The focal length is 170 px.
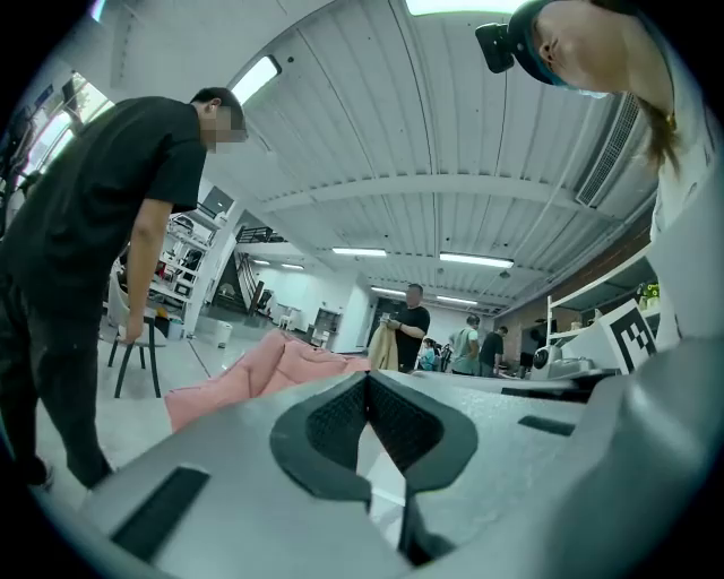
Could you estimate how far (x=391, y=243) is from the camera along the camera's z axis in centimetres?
363.2

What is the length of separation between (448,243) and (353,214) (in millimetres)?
1851

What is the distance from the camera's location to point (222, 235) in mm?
2566

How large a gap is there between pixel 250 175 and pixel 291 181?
2.860 feet

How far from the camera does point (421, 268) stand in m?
4.34

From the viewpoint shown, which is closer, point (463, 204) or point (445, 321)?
point (463, 204)

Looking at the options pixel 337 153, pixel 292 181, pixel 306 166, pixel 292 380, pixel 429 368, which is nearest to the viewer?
pixel 292 380

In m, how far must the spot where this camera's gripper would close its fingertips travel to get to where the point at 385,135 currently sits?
2.13

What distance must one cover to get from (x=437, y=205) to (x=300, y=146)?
201.6 cm

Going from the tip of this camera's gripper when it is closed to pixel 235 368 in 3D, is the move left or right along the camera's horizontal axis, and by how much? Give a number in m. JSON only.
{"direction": "left", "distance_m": 0.620}

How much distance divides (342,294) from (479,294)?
13.809 ft

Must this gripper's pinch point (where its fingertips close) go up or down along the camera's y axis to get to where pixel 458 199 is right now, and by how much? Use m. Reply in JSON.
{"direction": "up", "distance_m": 1.240}

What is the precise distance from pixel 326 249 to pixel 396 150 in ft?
11.76

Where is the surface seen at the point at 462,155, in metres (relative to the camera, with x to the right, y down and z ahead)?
(1.021, -1.396, 1.387)

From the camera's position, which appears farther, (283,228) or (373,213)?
(283,228)

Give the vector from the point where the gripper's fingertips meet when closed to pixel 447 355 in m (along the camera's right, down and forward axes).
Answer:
(1.848, 1.461, 3.379)

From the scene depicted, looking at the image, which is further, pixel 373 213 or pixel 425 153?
pixel 373 213

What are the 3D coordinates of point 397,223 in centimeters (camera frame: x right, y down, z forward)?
(58.3, -115.2, 289.4)

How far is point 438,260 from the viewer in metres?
3.65

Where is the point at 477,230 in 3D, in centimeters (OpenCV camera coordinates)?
(180.4, -93.0, 236.9)

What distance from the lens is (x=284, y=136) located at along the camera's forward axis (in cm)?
161.1

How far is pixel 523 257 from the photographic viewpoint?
2.50 m

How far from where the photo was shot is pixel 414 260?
12.995 feet

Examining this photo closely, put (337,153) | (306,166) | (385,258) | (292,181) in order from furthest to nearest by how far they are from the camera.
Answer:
1. (385,258)
2. (292,181)
3. (306,166)
4. (337,153)

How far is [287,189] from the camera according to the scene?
2648mm

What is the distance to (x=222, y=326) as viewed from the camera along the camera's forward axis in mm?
2298

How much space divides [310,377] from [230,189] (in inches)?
146.03
